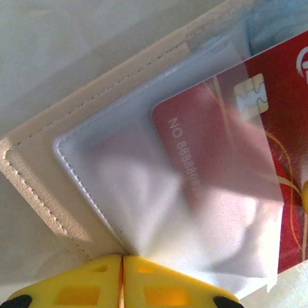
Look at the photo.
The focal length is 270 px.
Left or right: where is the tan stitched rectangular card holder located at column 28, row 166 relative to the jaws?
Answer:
From the hand's current position, the tan stitched rectangular card holder located at column 28, row 166 is to the left.
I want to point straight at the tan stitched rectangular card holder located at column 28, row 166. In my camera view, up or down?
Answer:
Aiming the end effector at the tan stitched rectangular card holder located at column 28, row 166 requires, in the camera image, a move up.
